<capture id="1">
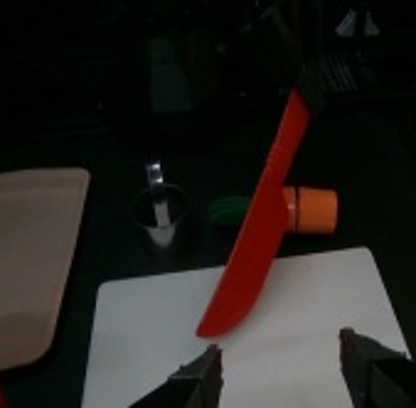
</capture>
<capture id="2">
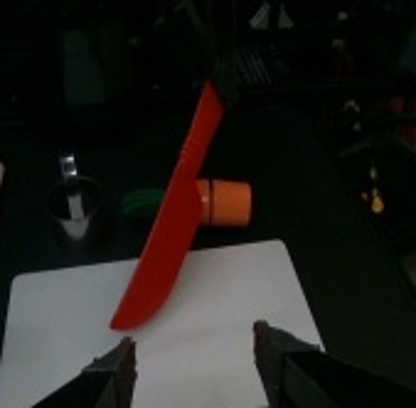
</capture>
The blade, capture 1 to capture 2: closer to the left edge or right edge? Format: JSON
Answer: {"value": "left edge"}
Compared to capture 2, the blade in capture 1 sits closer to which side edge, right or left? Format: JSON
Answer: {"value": "right"}
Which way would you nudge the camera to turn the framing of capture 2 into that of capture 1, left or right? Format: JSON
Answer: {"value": "left"}
